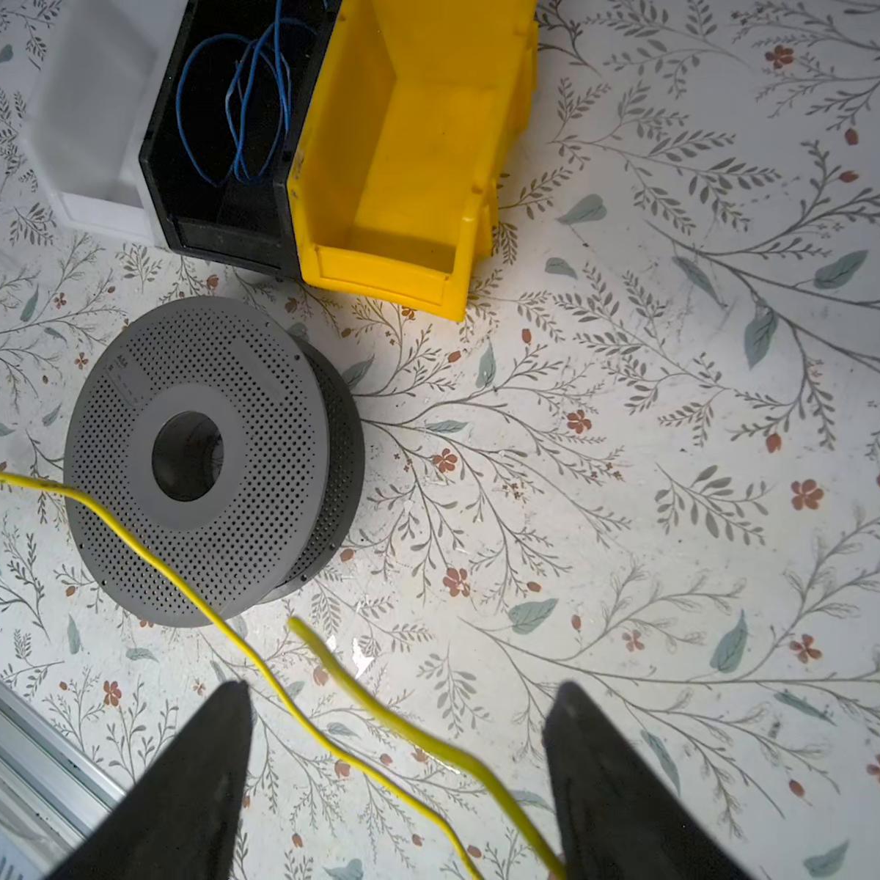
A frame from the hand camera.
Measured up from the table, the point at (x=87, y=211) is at four centimetres.
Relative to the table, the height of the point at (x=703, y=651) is zero centimetres.
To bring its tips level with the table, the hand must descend twenty-four centimetres.
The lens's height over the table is thirty-three centimetres.
